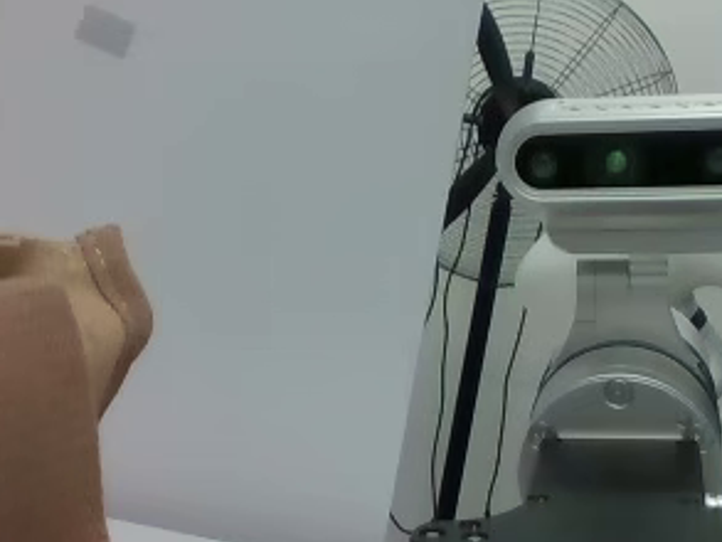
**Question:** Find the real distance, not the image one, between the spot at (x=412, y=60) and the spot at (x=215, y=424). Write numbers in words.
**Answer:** Twenty-three centimetres.

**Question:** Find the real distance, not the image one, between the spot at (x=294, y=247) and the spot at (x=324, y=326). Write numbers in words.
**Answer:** Five centimetres.

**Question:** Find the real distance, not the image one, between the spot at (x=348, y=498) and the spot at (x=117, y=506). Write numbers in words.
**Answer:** Thirteen centimetres.

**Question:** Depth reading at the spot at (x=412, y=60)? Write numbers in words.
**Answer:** Eighty-one centimetres.

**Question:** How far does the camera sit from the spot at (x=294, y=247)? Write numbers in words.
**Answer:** Eighty-three centimetres.

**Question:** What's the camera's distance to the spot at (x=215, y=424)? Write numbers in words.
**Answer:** Eighty-four centimetres.

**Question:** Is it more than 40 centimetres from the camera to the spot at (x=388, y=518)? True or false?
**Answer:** True.

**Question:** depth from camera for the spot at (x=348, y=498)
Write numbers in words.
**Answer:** Eighty-four centimetres.

